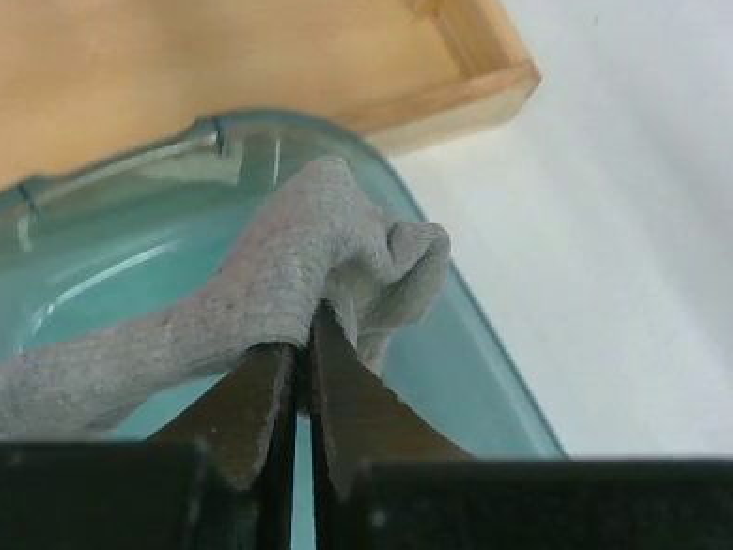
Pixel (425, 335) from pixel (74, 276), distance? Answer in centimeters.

Roughly 19.6 cm.

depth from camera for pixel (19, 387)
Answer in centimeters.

Depth: 13.1 cm.

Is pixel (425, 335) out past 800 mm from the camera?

No.

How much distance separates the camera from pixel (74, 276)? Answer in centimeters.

Looks like 40.1 cm.

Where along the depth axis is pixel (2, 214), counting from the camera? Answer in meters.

Somewhere near 0.326 m.

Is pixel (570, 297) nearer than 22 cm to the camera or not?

No.

